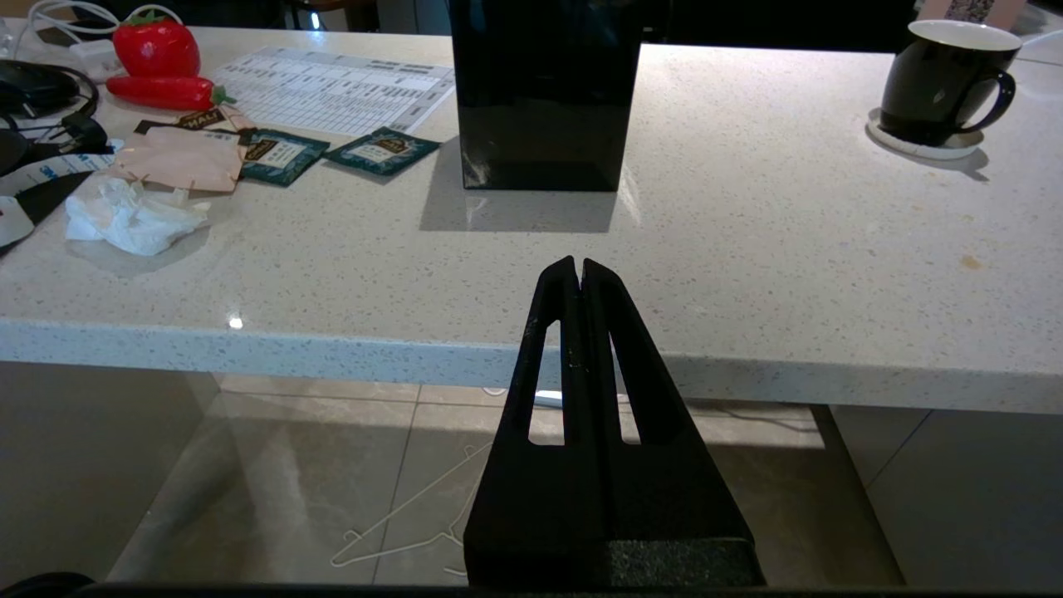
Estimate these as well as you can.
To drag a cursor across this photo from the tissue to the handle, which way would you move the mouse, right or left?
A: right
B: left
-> A
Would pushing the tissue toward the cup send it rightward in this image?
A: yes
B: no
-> A
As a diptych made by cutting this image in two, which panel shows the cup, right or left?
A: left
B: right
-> B
